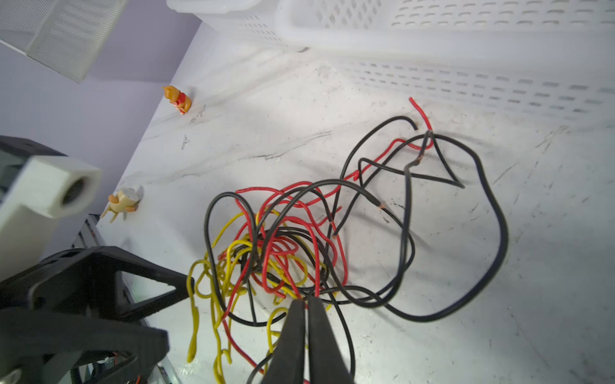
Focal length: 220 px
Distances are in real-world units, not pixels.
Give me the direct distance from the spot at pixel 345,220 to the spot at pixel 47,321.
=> 200mm
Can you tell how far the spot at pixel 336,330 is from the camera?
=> 188mm
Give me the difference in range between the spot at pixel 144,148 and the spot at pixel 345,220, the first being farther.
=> 254mm
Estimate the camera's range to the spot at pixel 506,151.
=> 168mm
